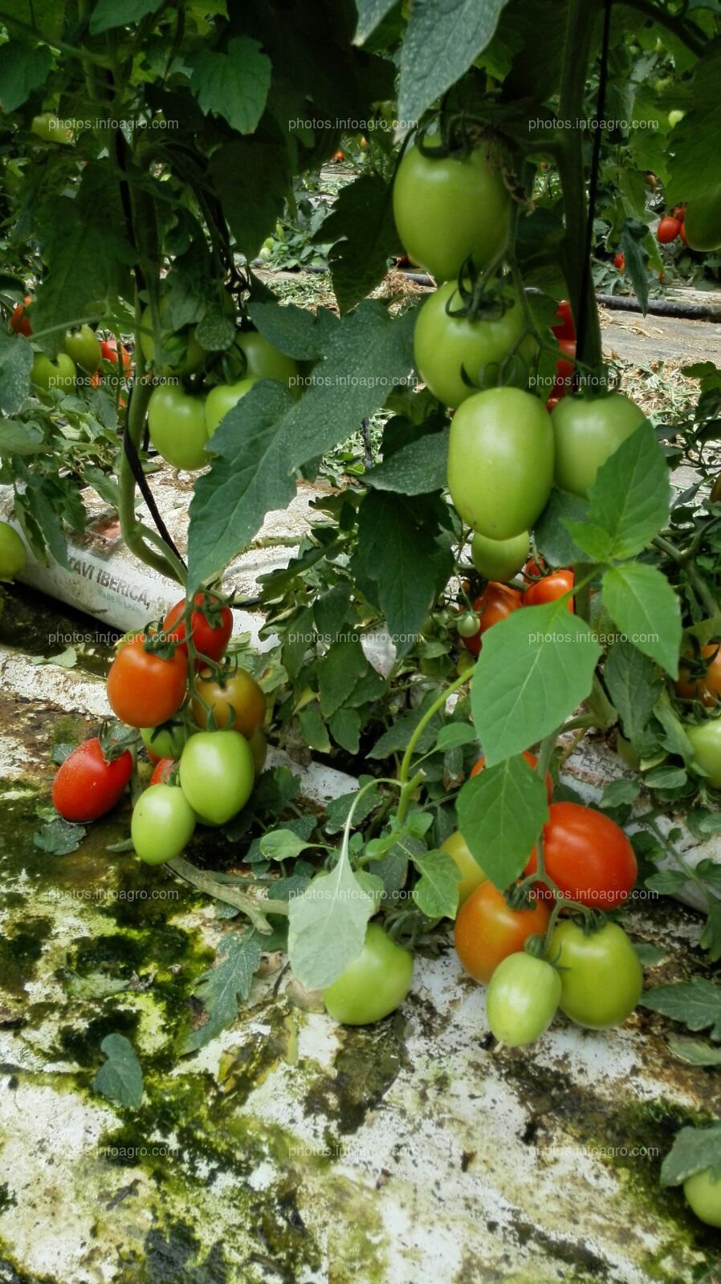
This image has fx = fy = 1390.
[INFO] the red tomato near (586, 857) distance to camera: 740 mm.
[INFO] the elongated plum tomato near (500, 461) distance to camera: 563 mm.
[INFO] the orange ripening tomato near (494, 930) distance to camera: 736 mm.
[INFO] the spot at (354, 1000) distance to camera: 741 mm.
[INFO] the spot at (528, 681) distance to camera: 543 mm.
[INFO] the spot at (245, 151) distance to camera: 717 mm.
